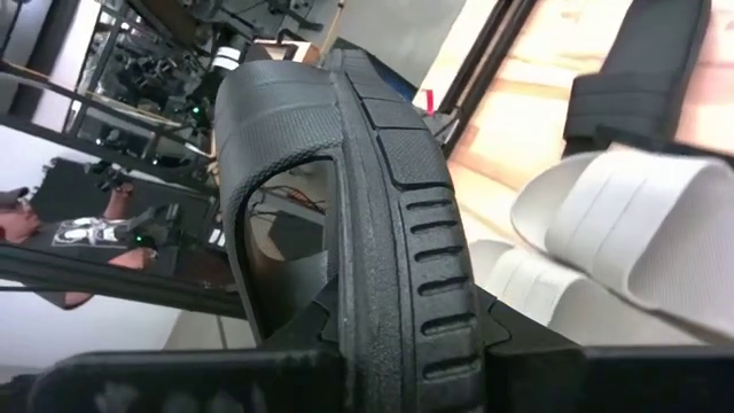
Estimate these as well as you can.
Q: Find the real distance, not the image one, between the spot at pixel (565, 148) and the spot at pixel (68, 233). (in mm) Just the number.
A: 2184
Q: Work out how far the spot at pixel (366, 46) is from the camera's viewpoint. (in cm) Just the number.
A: 318.5
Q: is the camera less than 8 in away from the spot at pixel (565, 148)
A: Nope
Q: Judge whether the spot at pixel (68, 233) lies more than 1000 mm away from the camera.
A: Yep
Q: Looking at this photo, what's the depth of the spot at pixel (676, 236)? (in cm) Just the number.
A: 23.8
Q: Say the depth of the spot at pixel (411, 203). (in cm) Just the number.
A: 7.1
